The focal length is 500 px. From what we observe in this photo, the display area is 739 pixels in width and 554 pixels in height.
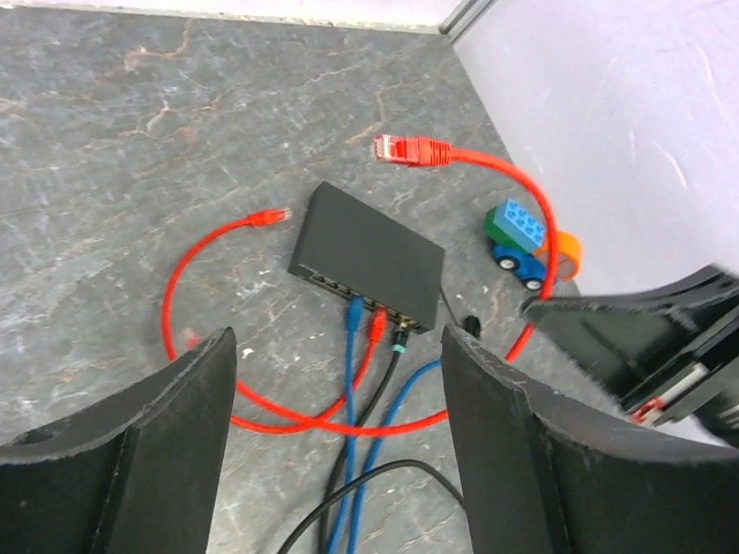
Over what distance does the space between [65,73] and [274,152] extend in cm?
19.5

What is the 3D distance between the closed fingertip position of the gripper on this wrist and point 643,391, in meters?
0.241

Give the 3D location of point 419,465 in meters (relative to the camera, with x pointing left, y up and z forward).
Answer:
(-0.044, -0.166, 0.441)

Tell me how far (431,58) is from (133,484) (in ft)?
2.482

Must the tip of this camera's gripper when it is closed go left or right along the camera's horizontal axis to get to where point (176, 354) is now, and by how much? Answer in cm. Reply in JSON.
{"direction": "left", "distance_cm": 14.3}

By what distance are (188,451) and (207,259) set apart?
13.81 inches

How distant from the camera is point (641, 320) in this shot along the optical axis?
0.310 m

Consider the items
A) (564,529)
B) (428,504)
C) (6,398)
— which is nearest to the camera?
(564,529)

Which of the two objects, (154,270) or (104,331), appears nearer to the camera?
(104,331)

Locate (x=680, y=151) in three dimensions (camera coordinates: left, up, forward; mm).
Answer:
(-388, 157, 639)

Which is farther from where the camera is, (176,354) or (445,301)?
(445,301)

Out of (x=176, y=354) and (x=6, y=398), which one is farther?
(x=176, y=354)

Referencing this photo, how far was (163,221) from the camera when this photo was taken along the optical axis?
1.374 feet

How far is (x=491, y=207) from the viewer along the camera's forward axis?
0.682 meters

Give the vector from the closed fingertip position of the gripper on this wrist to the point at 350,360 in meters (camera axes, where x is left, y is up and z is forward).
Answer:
(0.009, -0.058, 0.311)

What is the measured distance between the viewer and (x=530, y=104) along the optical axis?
2.492ft

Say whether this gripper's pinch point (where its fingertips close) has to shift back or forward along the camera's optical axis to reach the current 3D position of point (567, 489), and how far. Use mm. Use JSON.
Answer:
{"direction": "back", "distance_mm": 82}

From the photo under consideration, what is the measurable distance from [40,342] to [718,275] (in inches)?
17.58

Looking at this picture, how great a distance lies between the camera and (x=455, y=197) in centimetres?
64.6

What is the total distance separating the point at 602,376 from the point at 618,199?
463mm

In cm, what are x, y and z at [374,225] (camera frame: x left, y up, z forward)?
(-0.5, 5.3, 51.7)

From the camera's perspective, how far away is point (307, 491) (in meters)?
0.406

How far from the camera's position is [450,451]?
50.1cm

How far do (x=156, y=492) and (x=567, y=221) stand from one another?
77.2 cm

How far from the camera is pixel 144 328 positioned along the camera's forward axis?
14.97 inches

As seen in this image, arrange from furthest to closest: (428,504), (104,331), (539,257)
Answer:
(539,257) → (428,504) → (104,331)

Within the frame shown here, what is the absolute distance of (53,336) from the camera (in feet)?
1.126
